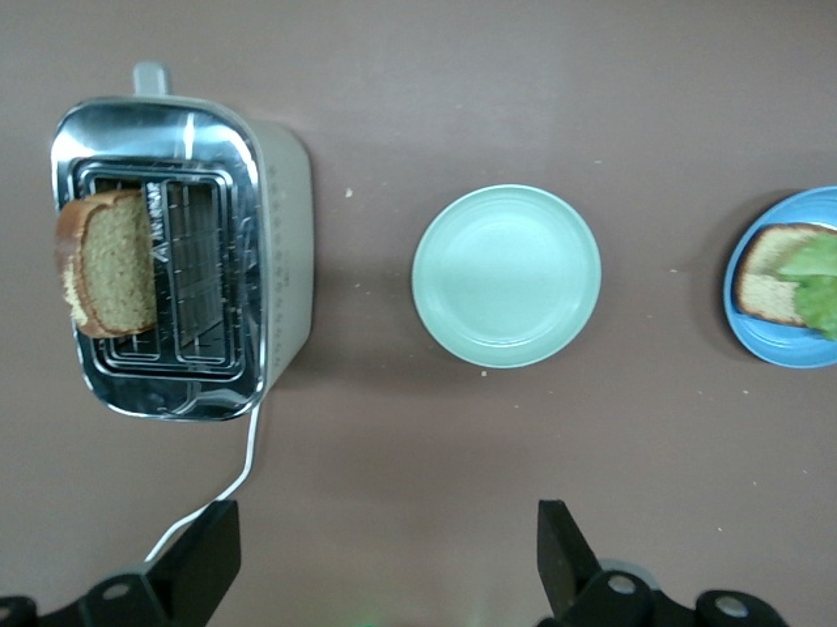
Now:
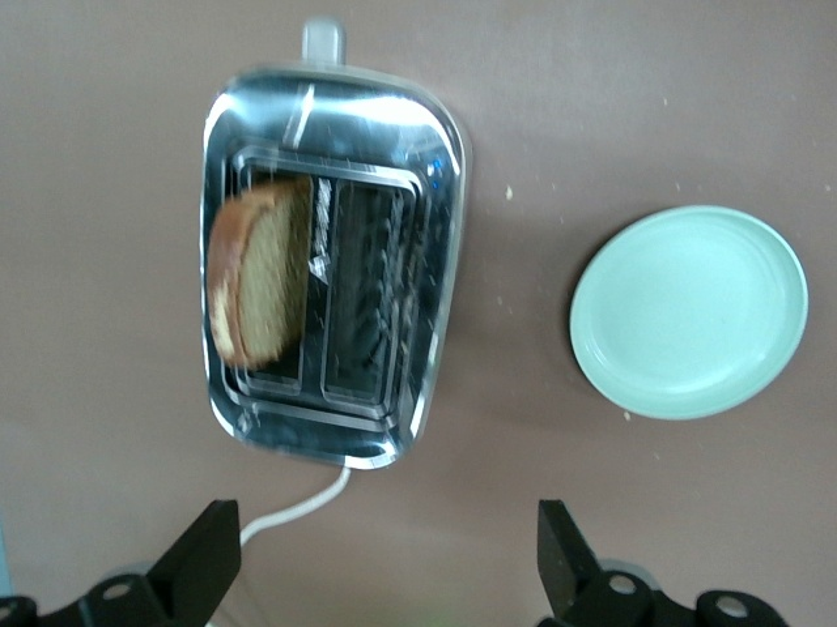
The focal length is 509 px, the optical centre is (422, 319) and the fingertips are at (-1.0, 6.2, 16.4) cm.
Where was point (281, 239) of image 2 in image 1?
[126, 232]
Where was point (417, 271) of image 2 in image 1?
[237, 244]
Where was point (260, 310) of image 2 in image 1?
[110, 288]
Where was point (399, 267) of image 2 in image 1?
[223, 244]
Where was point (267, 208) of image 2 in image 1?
[105, 205]
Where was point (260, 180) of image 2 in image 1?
[103, 188]
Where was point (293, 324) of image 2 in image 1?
[148, 303]
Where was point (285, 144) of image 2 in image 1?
[117, 156]
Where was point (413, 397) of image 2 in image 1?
[254, 353]
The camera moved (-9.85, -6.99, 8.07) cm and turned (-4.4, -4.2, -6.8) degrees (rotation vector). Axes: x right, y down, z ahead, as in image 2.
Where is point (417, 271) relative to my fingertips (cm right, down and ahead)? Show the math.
Same point in image 1: (237, 244)
Lens distortion: small
Corrected for the turn = (237, 244) rotated by (4.4, 4.2, 6.8) degrees = (288, 187)
Shift in x = 288 - 417 = -129 px
Pixels from centre = 288 - 422 = -134 px
Depth = (focal length * move right - pixels from centre * move ahead) / shift = (509 * (-9.85) - (-134) * 8.07) / (-129) = (-5013.65 - (-1081.38)) / (-129) = -3932.27 / (-129) = 30.5 cm
Right of the camera = (x - centre x) * depth / focal length = (417 - 422) * 30.5 / 509 = -0.3 cm
Down from the camera = (y - centre y) * depth / focal length = (271 - 319) * 30.5 / 509 = -2.9 cm
Offset = (right, down, depth) - fingertips = (-0.3, -2.9, 30.5) - (-1.0, 6.2, 16.4) = (0.7, -9.1, 14.1) cm
Is that point where the fingertips would close? no
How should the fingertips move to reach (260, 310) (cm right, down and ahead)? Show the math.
Same point in image 1: (110, 288)
Lens distortion: small
Corrected for the turn = (110, 288) rotated by (4.4, 4.2, 6.8) degrees = (164, 217)
Shift in x = 164 - 260 = -96 px
Pixels from centre = 164 - 422 = -258 px
Depth = (focal length * move right - pixels from centre * move ahead) / shift = (509 * (-9.85) - (-258) * 8.07) / (-96) = (-5013.65 - (-2082.06)) / (-96) = -2931.59 / (-96) = 30.5 cm
Right of the camera = (x - centre x) * depth / focal length = (260 - 422) * 30.5 / 509 = -9.7 cm
Down from the camera = (y - centre y) * depth / focal length = (310 - 319) * 30.5 / 509 = -0.5 cm
Offset = (right, down, depth) - fingertips = (-9.7, -0.5, 30.5) - (-1.0, 6.2, 16.4) = (-8.7, -6.7, 14.1) cm
Is that point where the fingertips would close? no
